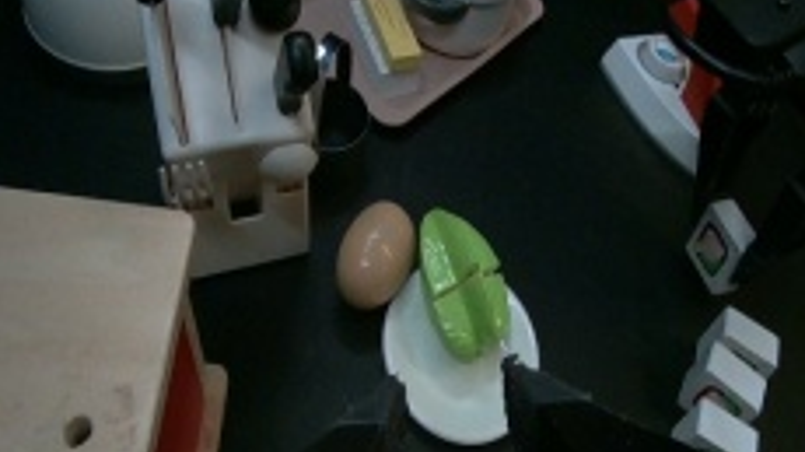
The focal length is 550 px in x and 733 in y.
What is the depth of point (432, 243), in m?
0.365
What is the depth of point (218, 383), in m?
0.322
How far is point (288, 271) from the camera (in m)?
0.377
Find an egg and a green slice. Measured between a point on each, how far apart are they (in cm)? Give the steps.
Egg: pixel (372, 254), depth ≈ 35.3 cm
Green slice: pixel (463, 296), depth ≈ 35.6 cm
Offset across the image ≈ 6.2 cm
Depth offset = 35.6 − 35.3 = 0.3 cm
Total distance = √(offset across the image² + depth offset²) = √(6.2² + 0.3²) = 6.2 cm
